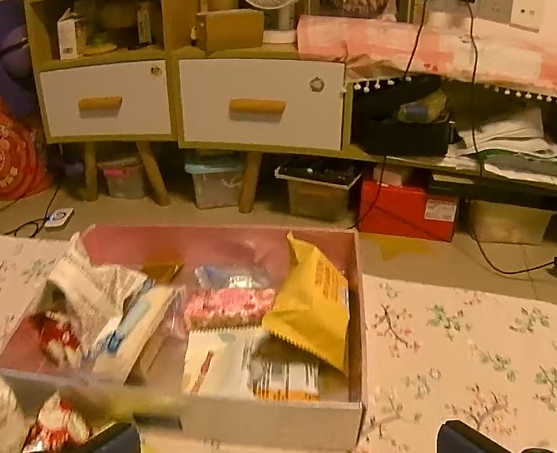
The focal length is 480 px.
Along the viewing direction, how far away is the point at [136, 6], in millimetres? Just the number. 1122
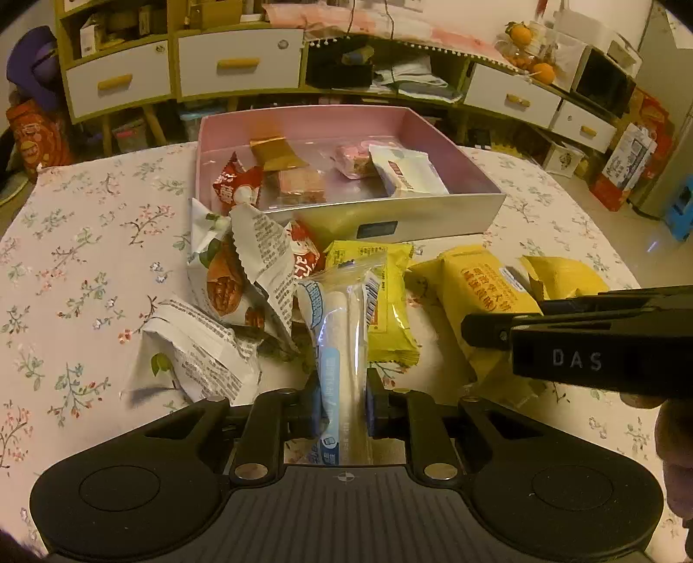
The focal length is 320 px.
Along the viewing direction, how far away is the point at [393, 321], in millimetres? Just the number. 186
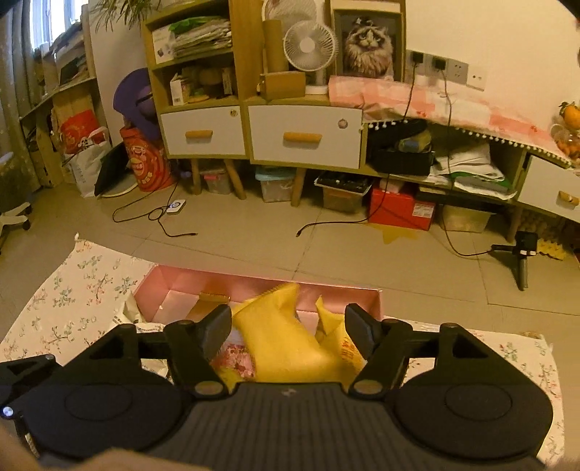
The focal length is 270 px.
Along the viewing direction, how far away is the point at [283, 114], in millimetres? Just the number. 776
